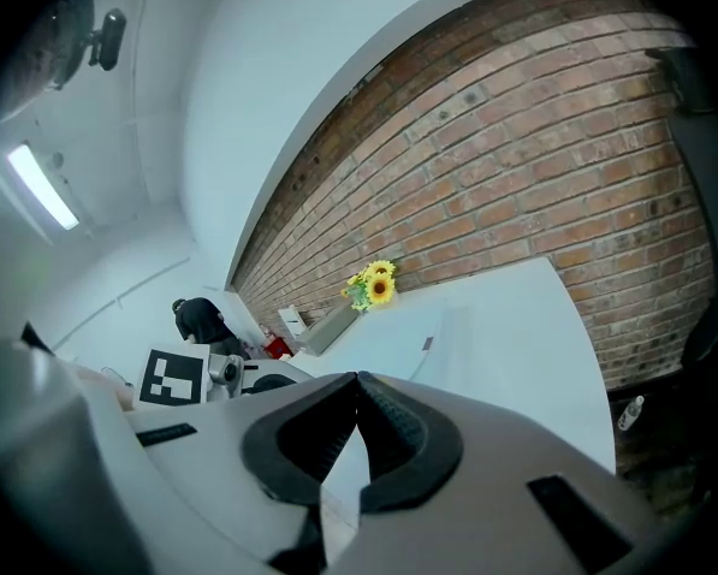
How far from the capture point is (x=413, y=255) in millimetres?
598

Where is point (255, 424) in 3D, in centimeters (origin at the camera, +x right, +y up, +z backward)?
(-3.7, -4.9, -5.1)

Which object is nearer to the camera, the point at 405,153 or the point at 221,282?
the point at 405,153

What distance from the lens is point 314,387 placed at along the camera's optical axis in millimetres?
84

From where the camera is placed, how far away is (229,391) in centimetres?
14.2

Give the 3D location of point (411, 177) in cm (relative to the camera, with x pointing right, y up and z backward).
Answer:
(15.5, 32.2, -47.1)

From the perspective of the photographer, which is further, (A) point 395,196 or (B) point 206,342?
(B) point 206,342

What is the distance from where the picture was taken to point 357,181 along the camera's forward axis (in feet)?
1.88

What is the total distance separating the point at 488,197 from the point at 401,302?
418 mm

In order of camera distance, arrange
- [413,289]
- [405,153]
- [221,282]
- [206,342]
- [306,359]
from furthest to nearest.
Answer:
1. [221,282]
2. [206,342]
3. [413,289]
4. [306,359]
5. [405,153]

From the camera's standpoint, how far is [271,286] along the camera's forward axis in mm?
1437

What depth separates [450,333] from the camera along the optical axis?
1.163 ft

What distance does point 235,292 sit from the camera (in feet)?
7.84

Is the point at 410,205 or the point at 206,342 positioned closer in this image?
the point at 410,205

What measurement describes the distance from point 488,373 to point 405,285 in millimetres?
472

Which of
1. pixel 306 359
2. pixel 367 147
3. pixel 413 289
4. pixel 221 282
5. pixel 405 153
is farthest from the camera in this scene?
pixel 221 282

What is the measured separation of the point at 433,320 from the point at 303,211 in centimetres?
72.5

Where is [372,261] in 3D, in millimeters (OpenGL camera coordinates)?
(52, 103, -712)

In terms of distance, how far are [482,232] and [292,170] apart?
0.79 m

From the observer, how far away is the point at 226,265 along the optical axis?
1529mm

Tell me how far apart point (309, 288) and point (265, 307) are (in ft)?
3.46

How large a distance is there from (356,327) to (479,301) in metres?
0.39

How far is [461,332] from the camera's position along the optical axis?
33.9 centimetres
